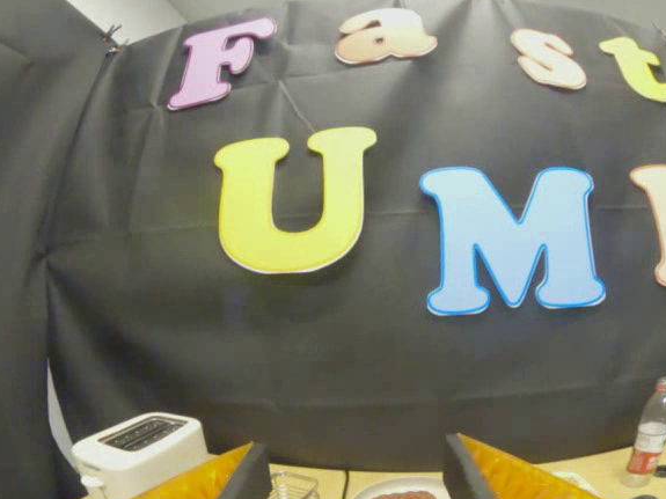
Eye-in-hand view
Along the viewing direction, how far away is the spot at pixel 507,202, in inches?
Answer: 25.9 in.
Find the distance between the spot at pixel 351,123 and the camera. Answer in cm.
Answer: 75.7 cm.
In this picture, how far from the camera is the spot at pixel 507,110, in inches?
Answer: 27.7 in.
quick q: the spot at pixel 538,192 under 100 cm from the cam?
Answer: Yes.
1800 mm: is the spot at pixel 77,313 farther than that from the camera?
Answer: No.
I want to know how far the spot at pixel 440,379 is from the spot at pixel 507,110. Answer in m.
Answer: 0.656 m.
